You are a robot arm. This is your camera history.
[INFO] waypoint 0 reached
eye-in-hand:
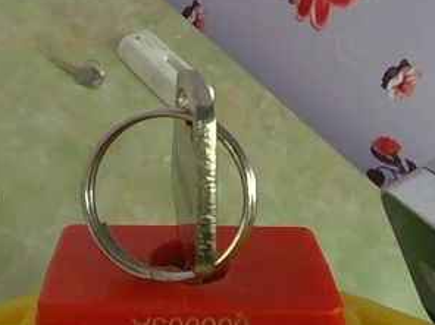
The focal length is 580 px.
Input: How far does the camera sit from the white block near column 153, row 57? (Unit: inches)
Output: 22.2 inches
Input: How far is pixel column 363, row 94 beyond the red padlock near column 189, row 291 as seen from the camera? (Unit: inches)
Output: 23.9 inches
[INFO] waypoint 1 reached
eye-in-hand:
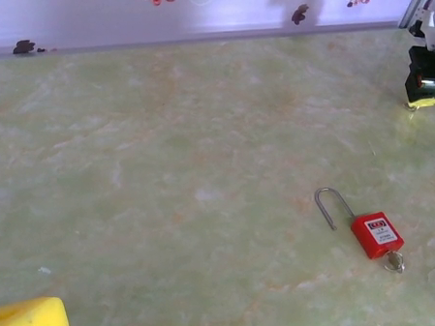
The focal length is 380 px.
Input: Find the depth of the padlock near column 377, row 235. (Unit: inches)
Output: 15.8 inches
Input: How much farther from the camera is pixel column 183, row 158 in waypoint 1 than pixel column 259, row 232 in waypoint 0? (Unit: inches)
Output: 15.1 inches
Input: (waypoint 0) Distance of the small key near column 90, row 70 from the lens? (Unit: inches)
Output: 21.3 inches
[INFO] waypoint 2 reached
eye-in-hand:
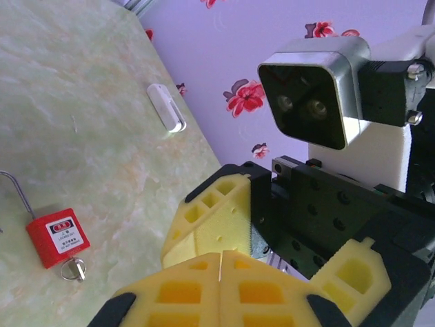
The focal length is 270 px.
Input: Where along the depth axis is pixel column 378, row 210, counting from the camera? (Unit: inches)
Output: 4.5 inches
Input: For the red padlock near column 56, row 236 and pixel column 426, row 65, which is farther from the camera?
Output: The red padlock near column 56, row 236
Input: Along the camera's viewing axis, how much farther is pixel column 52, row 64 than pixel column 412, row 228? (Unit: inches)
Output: 10.8 inches
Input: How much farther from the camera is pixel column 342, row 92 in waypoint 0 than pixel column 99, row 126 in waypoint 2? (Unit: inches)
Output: 11.6 inches
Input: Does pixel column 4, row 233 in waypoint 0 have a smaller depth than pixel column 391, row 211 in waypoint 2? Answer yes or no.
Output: No
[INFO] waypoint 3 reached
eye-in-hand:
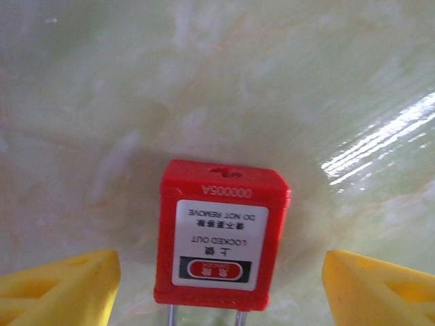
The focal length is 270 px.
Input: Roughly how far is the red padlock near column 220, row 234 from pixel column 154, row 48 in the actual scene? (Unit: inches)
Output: 2.5 inches
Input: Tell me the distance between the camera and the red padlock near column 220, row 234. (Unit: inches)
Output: 3.2 inches
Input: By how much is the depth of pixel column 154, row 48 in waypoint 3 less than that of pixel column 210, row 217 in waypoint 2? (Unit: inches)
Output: 2.1 inches
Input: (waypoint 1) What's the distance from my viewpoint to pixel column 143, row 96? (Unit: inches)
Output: 21.4 inches
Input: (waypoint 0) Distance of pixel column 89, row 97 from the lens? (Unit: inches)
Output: 20.6 inches
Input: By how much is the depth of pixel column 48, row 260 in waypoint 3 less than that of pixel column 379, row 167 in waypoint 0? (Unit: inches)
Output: 23.7 inches
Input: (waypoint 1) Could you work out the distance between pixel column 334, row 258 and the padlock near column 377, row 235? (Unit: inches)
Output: 2.2 inches
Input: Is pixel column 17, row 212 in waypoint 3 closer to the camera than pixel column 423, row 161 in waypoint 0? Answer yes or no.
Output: Yes
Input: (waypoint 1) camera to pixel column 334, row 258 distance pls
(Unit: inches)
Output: 15.8 inches
